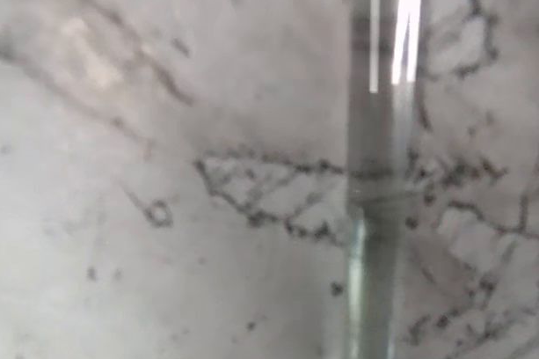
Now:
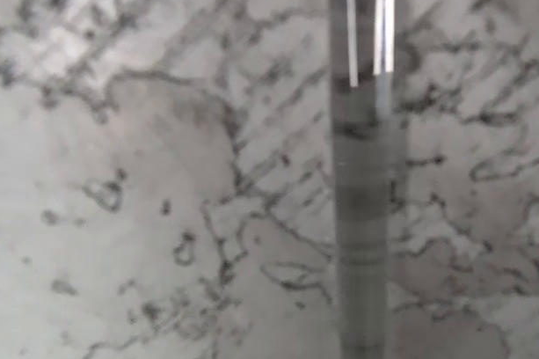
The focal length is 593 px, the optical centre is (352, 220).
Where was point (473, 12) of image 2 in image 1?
out of view
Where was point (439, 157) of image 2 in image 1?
out of view
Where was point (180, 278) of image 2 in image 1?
out of view
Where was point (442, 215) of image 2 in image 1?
out of view
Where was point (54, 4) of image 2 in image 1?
[439, 326]
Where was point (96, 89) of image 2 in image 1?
out of view
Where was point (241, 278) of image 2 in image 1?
out of view
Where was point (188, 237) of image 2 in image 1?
out of view
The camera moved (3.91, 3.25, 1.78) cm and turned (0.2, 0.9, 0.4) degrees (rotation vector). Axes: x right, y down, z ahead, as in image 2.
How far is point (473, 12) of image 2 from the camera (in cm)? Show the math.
In image 1: out of view, so can't triangulate
Estimated depth ≈ 6.0 cm
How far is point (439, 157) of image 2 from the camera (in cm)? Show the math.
In image 1: out of view, so can't triangulate
Estimated depth ≈ 6.7 cm
